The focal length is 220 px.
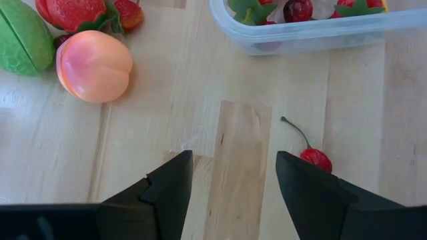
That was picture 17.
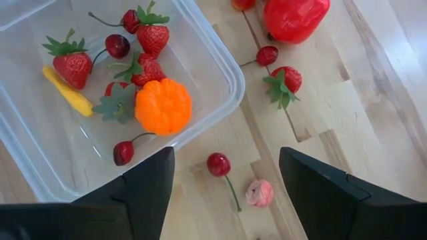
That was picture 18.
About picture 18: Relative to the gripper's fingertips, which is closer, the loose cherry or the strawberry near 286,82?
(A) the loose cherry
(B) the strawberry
(A) the loose cherry
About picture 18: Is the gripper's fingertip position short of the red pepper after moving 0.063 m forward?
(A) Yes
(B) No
(A) Yes
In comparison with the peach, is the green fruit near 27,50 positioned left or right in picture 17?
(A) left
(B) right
(A) left
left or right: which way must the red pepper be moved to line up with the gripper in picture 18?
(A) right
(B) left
(B) left
